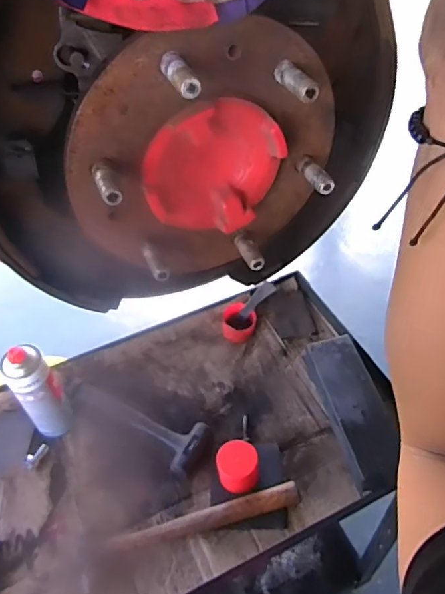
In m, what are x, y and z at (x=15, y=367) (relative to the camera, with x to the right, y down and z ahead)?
(-0.308, 0.104, 0.732)

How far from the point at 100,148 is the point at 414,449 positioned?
28.5cm

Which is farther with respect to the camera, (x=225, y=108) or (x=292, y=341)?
(x=292, y=341)

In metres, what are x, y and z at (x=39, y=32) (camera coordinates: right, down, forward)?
(-0.097, -0.141, 0.256)

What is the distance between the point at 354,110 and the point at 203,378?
2.118 feet

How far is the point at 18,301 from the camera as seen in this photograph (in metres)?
2.32

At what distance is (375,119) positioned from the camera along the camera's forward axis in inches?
14.33

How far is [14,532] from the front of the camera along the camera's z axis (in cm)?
77.5

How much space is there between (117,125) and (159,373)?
0.71 metres

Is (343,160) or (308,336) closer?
(343,160)

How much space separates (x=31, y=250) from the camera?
328 millimetres

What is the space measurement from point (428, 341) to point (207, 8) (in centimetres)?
21.5

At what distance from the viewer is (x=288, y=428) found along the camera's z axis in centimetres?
86.4

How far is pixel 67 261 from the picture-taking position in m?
0.35

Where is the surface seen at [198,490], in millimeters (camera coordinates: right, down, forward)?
(-39, 311, 803)

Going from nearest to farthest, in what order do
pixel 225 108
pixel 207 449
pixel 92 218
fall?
pixel 225 108, pixel 92 218, pixel 207 449

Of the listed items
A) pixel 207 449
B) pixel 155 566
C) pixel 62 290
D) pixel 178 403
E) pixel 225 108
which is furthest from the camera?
pixel 178 403

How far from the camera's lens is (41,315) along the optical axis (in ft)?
7.60

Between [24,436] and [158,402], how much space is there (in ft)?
0.78

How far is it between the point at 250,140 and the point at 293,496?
2.015 ft

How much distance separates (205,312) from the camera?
99.8 centimetres

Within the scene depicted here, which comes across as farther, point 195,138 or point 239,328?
point 239,328

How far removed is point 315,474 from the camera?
2.624 feet
